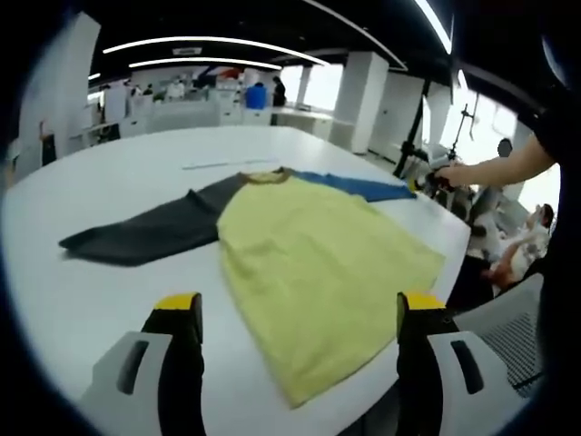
**Compute the depth of the dark gray sleeve at (146, 231) in camera coordinates. I need it in mm.**
About 226 millimeters.

**Compute the depth of the shirt at (319, 272) in camera coordinates. I need it in mm.**
About 241 millimeters.

**What distance separates the blue sleeve at (363, 187) from point (201, 282) in mm?**
About 460 millimeters.

**How far is the blue sleeve at (363, 187) from where the picture was taken in mm?**
About 514 millimeters.

**Could you estimate how far point (201, 282) is from the camera in mm?**
About 194 millimeters.

